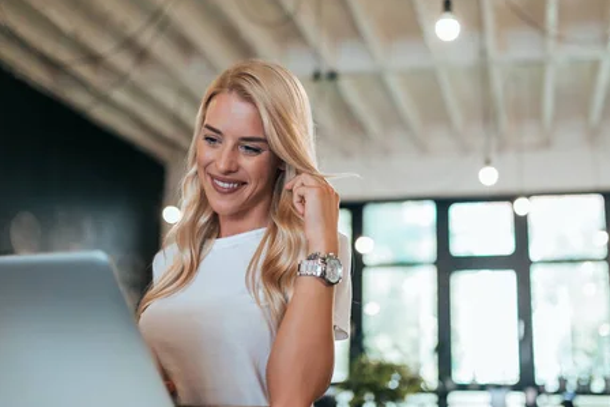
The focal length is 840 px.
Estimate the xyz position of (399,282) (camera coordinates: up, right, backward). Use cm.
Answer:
(-91, 109, -963)

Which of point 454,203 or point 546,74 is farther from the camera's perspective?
point 454,203

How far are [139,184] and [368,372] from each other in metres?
3.28

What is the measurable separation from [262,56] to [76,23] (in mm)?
1481

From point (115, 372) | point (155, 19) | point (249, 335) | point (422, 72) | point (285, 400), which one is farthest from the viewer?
point (422, 72)

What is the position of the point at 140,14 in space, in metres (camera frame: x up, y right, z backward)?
(1.46, -1.26, -6.46)

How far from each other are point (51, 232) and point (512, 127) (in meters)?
5.05

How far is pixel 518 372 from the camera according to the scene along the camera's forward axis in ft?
29.6

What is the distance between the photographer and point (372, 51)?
6718 mm

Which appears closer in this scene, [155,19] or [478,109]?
[155,19]

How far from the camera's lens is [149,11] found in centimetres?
644

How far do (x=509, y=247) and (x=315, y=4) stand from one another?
4.28 metres

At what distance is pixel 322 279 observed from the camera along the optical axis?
0.90 m

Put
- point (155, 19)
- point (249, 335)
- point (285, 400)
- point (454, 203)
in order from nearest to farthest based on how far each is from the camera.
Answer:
point (285, 400)
point (249, 335)
point (155, 19)
point (454, 203)

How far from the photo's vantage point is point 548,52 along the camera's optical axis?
661cm

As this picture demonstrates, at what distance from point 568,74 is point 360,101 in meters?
2.02

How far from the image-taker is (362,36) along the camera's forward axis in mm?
6485

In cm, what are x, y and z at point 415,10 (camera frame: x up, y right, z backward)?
(138, 79, -588)

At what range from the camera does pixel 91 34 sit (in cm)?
665

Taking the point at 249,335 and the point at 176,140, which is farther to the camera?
the point at 176,140

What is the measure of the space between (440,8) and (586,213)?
13.1ft

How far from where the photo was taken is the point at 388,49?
7.07 meters

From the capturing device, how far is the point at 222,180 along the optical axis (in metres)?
1.04
